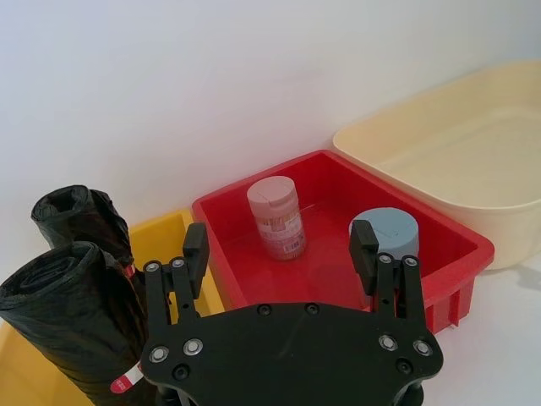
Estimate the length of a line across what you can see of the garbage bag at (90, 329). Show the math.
Actual span ≈ 5.2 cm
Edges: (57, 366), (131, 285)
Span in pixels = sqrt((131 - 57)^2 + (366 - 285)^2) = 110 px
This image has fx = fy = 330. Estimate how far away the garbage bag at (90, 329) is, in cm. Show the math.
Distance = focal length * actual span / span in pixels = 330 * 5.2 / 110 = 15.6 cm
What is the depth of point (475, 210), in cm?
25.5
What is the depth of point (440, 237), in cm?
26.5
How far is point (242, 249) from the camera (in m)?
0.405
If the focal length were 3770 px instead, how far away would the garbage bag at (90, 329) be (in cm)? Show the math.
Distance = focal length * actual span / span in pixels = 3770 * 5.2 / 110 = 178.2 cm
